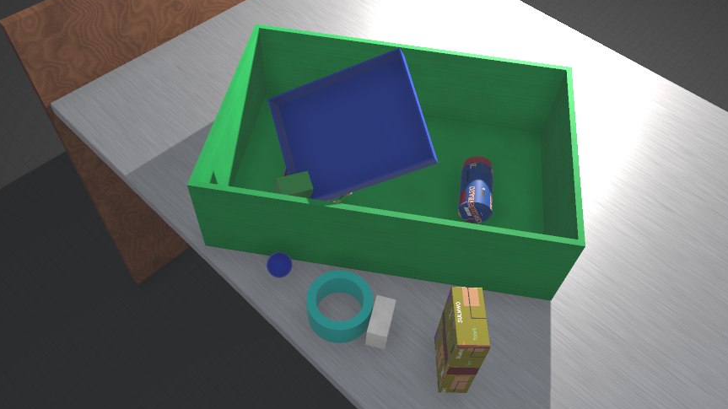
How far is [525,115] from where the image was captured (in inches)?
48.06

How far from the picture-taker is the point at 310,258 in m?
1.032

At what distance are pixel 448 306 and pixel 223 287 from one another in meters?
1.137

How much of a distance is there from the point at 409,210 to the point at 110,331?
42.83 inches

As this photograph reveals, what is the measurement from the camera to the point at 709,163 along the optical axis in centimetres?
122.6

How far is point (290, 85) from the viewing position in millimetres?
1254

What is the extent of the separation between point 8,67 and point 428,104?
1.940 meters

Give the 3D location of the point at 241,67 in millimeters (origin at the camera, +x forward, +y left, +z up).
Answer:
(1080, 219, 246)

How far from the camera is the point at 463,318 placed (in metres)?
0.807

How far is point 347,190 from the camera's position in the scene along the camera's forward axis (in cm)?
98.6

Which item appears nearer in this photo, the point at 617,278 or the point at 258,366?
the point at 617,278

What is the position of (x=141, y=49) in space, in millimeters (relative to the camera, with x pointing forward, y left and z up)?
(1330, 491, 342)

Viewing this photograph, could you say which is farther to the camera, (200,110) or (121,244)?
(121,244)

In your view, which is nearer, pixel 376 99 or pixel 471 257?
pixel 471 257

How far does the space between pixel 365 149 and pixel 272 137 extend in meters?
0.271

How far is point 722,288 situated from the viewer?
1.051 metres

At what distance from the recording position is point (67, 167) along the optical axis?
2.090 metres
